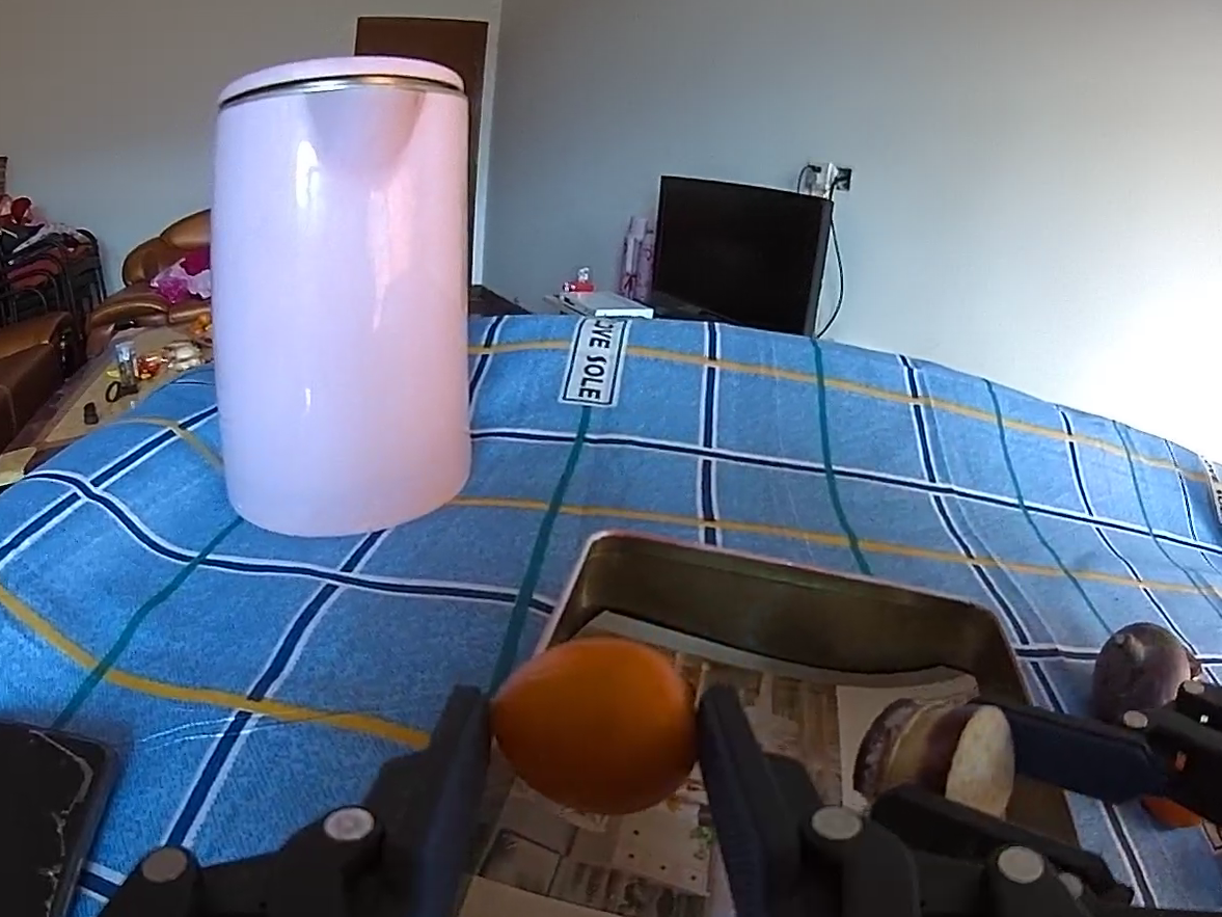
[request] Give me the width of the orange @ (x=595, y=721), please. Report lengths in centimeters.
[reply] 3.4 cm, roughly.
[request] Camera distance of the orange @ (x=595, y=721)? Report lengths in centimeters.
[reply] Its depth is about 10.5 cm.
